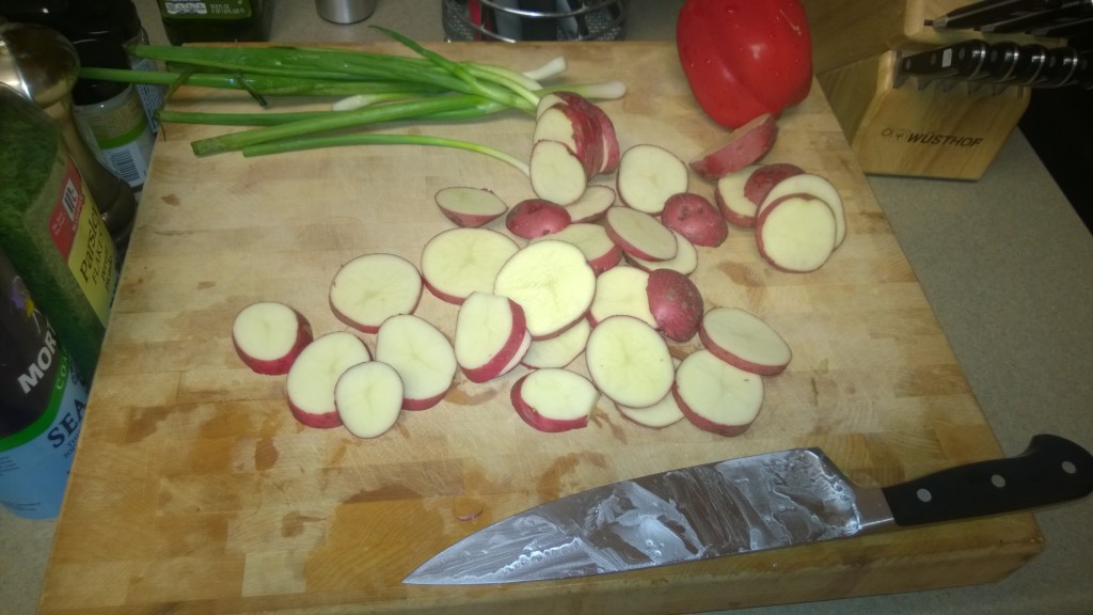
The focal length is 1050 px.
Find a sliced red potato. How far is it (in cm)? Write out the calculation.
Location: (548, 286)
Endpoints: (513, 254), (582, 316)
Size in pixels = √((582 − 513)² + (316 − 254)²) = 93 px
True size ≈ 4.6 cm
Distance = focal length × true size / size in pixels = 1050 × 4.6 / 93 = 51.9 cm
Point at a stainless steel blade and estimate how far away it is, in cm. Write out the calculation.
Location: (666, 521)
Endpoints: (407, 577), (878, 491)
Size in pixels = √((878 − 407)² + (577 − 491)²) = 479 px
True size ≈ 20.6 cm
Distance = focal length × true size / size in pixels = 1050 × 20.6 / 479 = 45.2 cm
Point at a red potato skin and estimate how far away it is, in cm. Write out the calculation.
Location: (739, 148)
Endpoints: (698, 173), (777, 124)
Size in pixels = √((777 − 698)² + (173 − 124)²) = 93 px
True size ≈ 5.1 cm
Distance = focal length × true size / size in pixels = 1050 × 5.1 / 93 = 57.6 cm
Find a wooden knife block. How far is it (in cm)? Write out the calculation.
Location: (920, 120)
Endpoints: (828, 99), (1006, 137)
Size in pixels = √((1006 − 828)² + (137 − 99)²) = 182 px
True size ≈ 11.2 cm
Distance = focal length × true size / size in pixels = 1050 × 11.2 / 182 = 64.6 cm
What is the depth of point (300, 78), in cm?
59.9
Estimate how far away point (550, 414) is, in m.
0.485
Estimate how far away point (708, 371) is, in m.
0.506
